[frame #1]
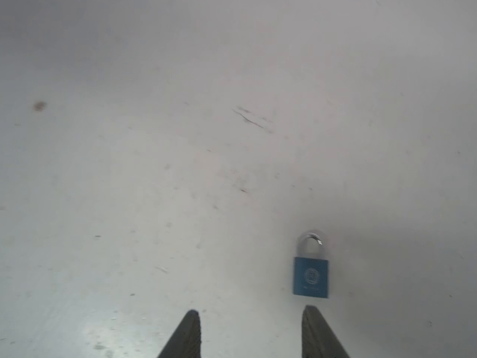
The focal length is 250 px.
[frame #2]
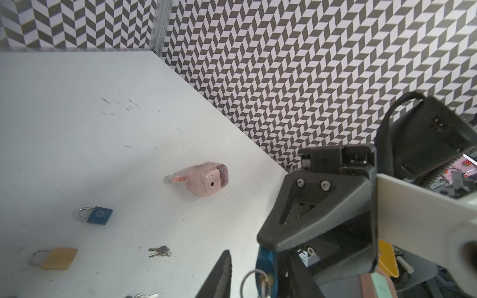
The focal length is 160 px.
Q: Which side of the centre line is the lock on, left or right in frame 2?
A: left
